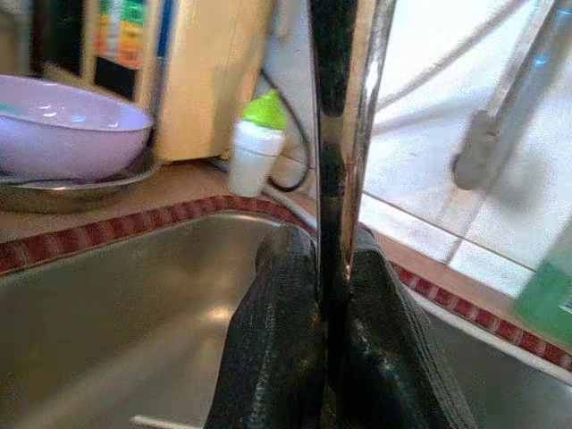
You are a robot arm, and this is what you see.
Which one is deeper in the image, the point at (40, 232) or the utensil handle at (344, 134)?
The point at (40, 232)
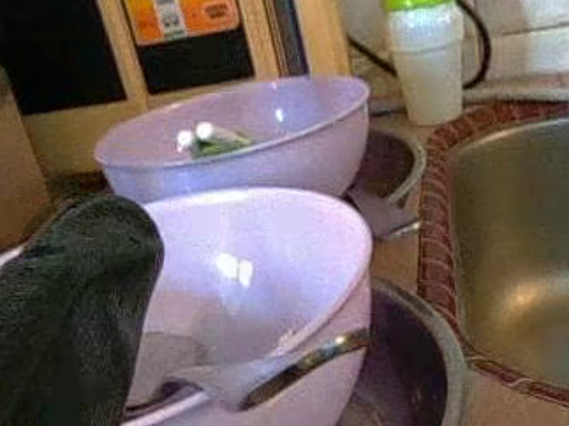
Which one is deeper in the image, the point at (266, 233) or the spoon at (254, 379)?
The point at (266, 233)
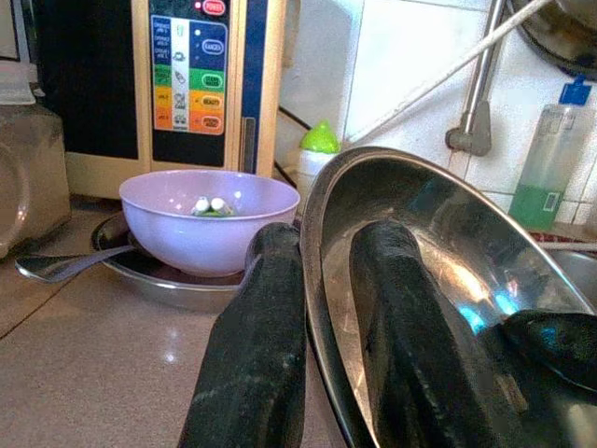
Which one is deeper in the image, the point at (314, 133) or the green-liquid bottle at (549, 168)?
The green-liquid bottle at (549, 168)
